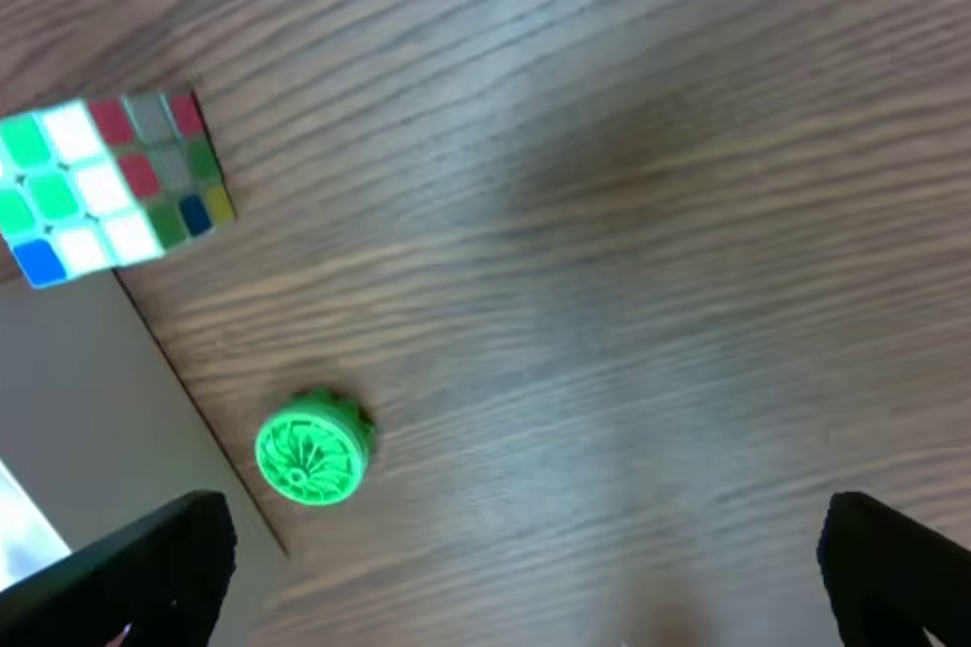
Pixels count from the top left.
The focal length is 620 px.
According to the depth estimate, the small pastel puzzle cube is 8 inches from the camera.
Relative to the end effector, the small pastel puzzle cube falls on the left.
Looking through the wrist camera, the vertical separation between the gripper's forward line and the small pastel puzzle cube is 1 inch up.
